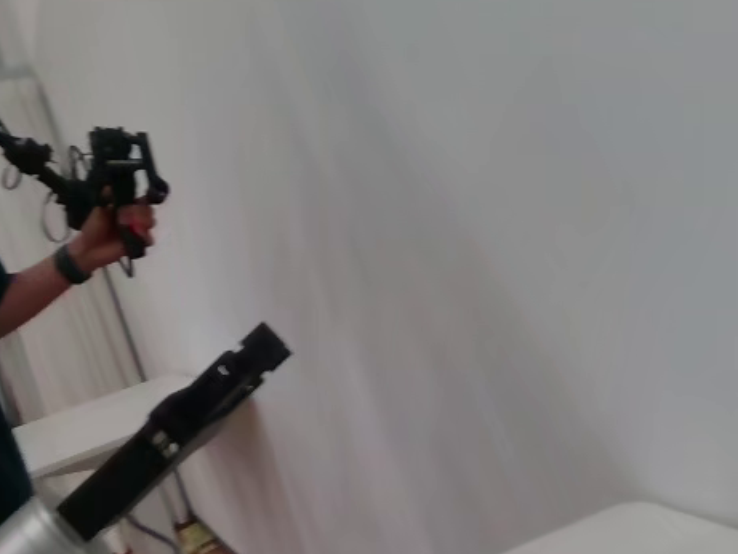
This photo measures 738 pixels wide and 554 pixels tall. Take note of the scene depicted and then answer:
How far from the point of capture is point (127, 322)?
320.5 cm

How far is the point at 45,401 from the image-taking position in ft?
10.705

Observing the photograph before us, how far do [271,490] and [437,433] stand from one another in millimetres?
917

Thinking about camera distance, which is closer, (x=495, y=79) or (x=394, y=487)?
(x=495, y=79)

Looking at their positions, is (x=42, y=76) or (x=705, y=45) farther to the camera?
(x=42, y=76)

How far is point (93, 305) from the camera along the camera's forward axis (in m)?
3.257

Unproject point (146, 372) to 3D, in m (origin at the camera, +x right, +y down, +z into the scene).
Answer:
(-0.731, 0.313, 3.204)

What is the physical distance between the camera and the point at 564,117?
80.0 centimetres

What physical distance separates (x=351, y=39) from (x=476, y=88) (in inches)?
9.93

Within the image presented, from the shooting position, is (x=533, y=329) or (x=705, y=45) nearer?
(x=705, y=45)

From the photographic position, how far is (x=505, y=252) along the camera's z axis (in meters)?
0.938

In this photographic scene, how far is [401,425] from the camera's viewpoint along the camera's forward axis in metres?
1.303

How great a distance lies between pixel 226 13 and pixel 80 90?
1258 mm

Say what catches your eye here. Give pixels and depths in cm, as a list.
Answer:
- small table (90, 420): 220.5 cm

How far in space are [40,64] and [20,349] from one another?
37.38 inches

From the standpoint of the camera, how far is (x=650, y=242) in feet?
2.452

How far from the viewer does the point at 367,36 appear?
1066 millimetres

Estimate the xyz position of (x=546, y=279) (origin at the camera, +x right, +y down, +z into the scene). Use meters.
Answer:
(0.164, 0.002, 0.889)
